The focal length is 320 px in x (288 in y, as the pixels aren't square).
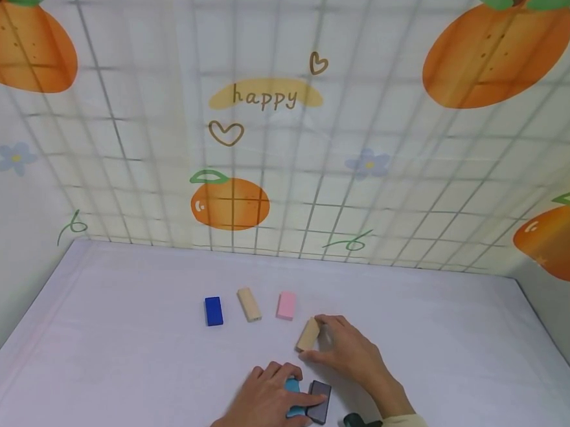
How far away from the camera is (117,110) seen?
0.473 metres

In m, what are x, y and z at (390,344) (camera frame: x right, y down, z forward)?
(0.175, 0.247, 0.583)

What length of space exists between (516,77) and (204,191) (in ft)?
1.588

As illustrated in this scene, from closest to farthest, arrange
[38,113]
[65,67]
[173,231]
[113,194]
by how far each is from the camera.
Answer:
1. [65,67]
2. [38,113]
3. [113,194]
4. [173,231]

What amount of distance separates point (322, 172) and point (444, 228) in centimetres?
28.6

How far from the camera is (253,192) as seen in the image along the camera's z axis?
23.66 inches

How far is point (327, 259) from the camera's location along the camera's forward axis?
76.6cm

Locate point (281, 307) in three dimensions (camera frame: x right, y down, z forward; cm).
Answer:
(-1.0, 20.5, 63.4)

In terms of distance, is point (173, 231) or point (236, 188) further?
point (173, 231)

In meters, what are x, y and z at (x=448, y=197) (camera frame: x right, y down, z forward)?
(0.278, -0.031, 0.610)

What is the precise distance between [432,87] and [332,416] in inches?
21.18

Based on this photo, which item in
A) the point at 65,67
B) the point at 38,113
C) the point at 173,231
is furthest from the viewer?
the point at 173,231

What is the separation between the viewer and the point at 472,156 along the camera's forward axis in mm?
541

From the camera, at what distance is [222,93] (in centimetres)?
45.4

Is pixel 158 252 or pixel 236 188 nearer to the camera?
pixel 236 188

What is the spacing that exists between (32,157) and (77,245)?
27.7 cm

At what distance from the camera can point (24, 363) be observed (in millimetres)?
496

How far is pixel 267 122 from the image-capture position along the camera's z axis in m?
0.492

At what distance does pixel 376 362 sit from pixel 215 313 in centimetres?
29.0

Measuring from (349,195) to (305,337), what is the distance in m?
0.296

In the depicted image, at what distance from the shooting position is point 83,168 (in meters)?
0.568

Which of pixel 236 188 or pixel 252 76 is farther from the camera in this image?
pixel 236 188

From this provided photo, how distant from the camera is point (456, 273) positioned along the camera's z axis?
0.777 meters
